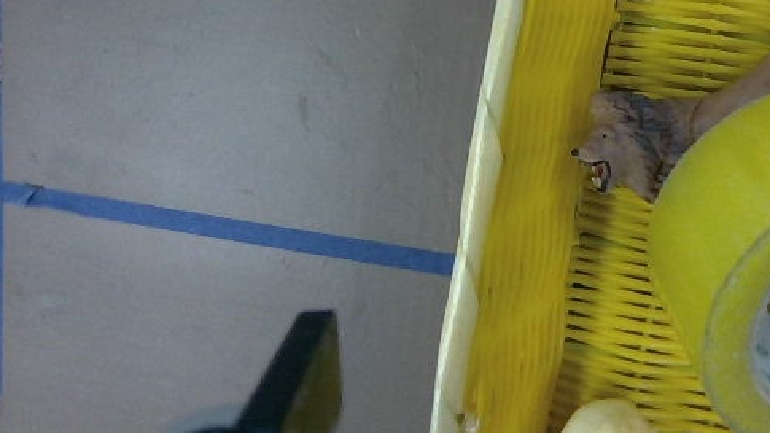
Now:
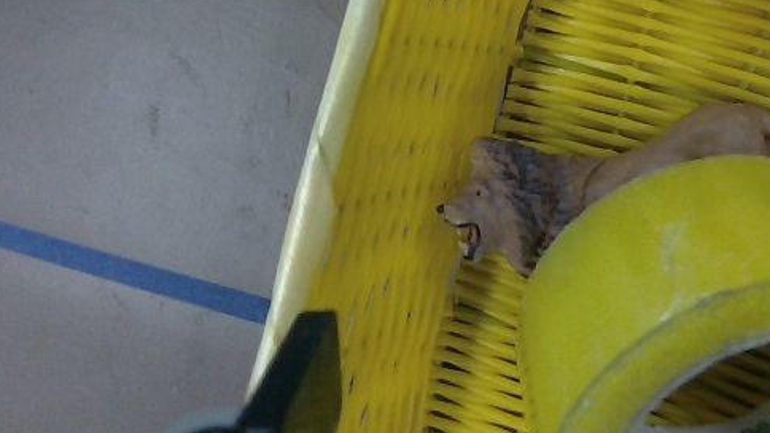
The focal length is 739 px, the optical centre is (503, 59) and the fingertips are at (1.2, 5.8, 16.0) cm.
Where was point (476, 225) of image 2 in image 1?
[606, 162]
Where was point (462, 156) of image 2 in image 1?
[581, 109]
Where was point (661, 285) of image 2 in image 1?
out of view
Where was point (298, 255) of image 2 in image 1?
[479, 195]
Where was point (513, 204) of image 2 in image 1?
[636, 141]
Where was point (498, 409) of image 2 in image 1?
[625, 318]
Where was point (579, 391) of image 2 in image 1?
[727, 271]
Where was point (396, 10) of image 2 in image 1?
out of view
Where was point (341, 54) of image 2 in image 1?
[497, 33]
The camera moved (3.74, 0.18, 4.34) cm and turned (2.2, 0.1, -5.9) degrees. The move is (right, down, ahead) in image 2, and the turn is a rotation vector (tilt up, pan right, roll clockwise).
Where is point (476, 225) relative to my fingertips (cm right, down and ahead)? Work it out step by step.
In image 1: (606, 162)
Lens distortion: small
Corrected for the turn = (606, 162) rotated by (-2.2, -0.1, 5.9) degrees = (593, 201)
Parallax in x = 593 − 476 = 117 px
Pixels from centre = 593 − 503 = 90 px
Depth = (focal length × move right − pixels from centre × move ahead) ÷ parallax = (739 × 3.74 − 90 × 4.34) ÷ 117 = (2763.86 − 390.6) ÷ 117 = 2373.26 ÷ 117 = 20.3 cm
Right of the camera = (x − centre x) × depth ÷ focal length = (476 − 503) × 20.3 ÷ 739 = -0.7 cm
Down from the camera = (y − centre y) × depth ÷ focal length = (225 − 59) × 20.3 ÷ 739 = 4.6 cm
Offset = (right, down, depth) − fingertips = (-0.7, 4.6, 20.3) − (1.2, 5.8, 16.0) = (-1.9, -1.2, 4.3) cm
Would closing now pinch that exact spot? no
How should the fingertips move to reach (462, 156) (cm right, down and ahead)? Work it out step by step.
In image 1: (581, 109)
Lens distortion: small
Corrected for the turn = (581, 109) rotated by (-2.2, -0.1, 5.9) degrees = (573, 145)
Parallax in x = 573 − 462 = 111 px
Pixels from centre = 573 − 503 = 70 px
Depth = (focal length × move right − pixels from centre × move ahead) ÷ parallax = (739 × 3.74 − 70 × 4.34) ÷ 111 = (2763.86 − 303.8) ÷ 111 = 2460.06 ÷ 111 = 22.2 cm
Right of the camera = (x − centre x) × depth ÷ focal length = (462 − 503) × 22.2 ÷ 739 = -1.2 cm
Down from the camera = (y − centre y) × depth ÷ focal length = (156 − 59) × 22.2 ÷ 739 = 2.9 cm
Offset = (right, down, depth) − fingertips = (-1.2, 2.9, 22.2) − (1.2, 5.8, 16.0) = (-2.4, -2.9, 6.2) cm
Would closing now pinch that exact spot? no
